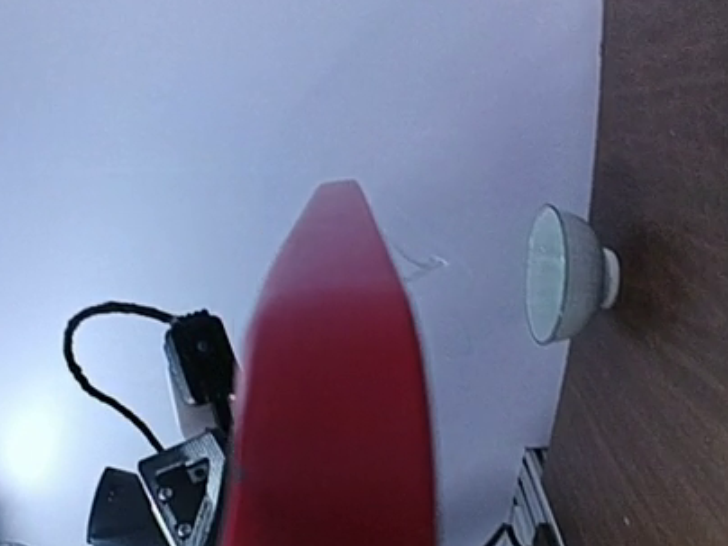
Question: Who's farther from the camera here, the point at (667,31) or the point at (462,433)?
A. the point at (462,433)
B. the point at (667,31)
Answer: A.

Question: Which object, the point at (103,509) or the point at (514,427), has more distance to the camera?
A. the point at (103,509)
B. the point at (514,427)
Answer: B.

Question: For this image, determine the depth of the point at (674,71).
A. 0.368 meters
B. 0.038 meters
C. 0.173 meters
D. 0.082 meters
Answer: A.

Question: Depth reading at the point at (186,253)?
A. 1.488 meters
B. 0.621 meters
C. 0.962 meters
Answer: B.

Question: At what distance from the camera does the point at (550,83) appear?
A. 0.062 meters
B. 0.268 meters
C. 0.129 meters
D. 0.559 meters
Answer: D.

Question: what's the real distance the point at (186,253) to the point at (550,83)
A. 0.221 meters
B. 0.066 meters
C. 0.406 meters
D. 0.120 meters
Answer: C.

